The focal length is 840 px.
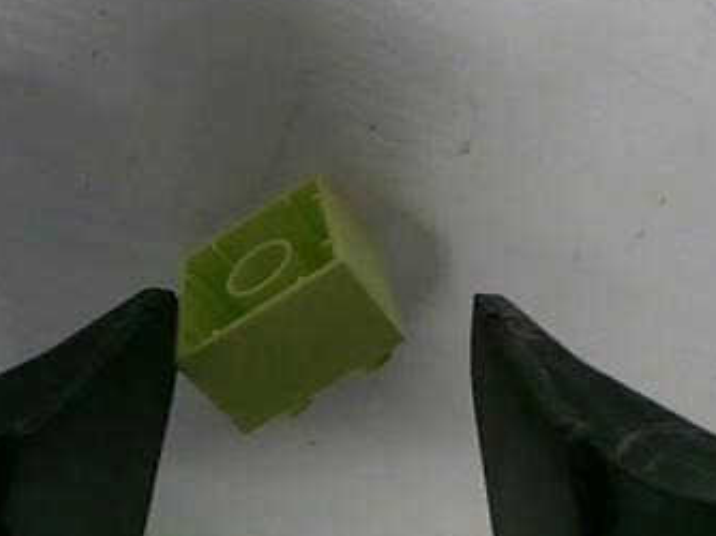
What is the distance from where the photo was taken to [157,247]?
6.04 inches

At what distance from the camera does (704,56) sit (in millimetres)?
150

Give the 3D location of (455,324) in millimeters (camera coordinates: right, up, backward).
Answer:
(20, -11, -173)

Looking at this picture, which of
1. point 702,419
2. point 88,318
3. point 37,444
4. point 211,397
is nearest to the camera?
point 37,444

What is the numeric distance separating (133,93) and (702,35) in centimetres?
10.0

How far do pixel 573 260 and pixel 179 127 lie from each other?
0.267 ft

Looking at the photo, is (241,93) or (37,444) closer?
(37,444)

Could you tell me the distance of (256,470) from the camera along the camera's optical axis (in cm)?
18.5

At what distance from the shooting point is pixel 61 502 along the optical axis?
9.3 centimetres

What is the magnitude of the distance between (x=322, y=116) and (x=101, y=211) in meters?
0.04

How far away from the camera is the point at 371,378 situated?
176mm

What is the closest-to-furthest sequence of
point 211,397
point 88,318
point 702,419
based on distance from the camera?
point 211,397 → point 88,318 → point 702,419

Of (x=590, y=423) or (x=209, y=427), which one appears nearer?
(x=590, y=423)

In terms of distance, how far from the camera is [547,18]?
142 millimetres

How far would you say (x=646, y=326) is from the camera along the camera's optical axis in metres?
0.18

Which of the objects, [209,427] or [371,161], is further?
[209,427]

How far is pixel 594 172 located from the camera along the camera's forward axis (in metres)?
0.16

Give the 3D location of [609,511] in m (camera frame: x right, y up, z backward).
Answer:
(0.021, -0.020, -0.070)

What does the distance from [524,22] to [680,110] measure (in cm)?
3.7

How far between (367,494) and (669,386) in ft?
0.24

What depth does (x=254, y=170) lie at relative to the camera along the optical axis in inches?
5.84

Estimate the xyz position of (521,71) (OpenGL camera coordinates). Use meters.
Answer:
(0.029, 0.034, -0.146)

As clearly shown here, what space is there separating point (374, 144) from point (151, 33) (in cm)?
4.3
